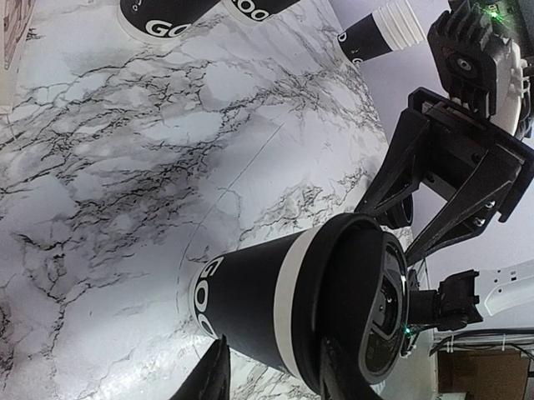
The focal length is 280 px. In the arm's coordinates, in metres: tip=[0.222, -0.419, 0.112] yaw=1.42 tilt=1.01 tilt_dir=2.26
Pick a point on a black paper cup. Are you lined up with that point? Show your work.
Black paper cup: pixel (254, 296)
Going straight down, the gripper lands at: (159, 317)
Offset right in the picture ≈ 0.010 m
Offset up in the picture ≈ 0.020 m
Picture right, in the arm's axes = (cos(yaw), sin(yaw)) = (cos(1.42), sin(1.42)) = (0.150, 0.989)
Picture up, in the arm's axes = (-sin(yaw), cos(yaw)) = (-0.989, 0.150)
Move = offset right × picture right + offset up × picture up = 0.010 × (0.150, 0.989) + 0.020 × (-0.989, 0.150) = (-0.018, 0.013) m
Goal = tip + move = (0.222, -0.419) + (-0.018, 0.013) = (0.204, -0.406) m
Distance to move = √((-0.018)² + 0.013²) = 0.022 m
Lined up (within 0.02 m)? 0.022 ≥ 0.02, so no
